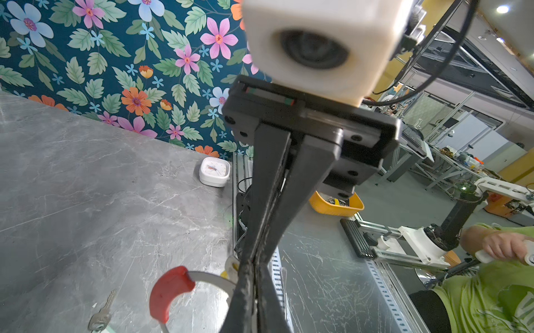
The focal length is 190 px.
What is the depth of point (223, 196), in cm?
56.8
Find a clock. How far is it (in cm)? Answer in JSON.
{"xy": [214, 167], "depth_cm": 59.4}
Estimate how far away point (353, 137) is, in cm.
11.2
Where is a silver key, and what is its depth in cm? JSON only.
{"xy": [99, 322], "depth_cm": 28.2}
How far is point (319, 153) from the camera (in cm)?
9.9
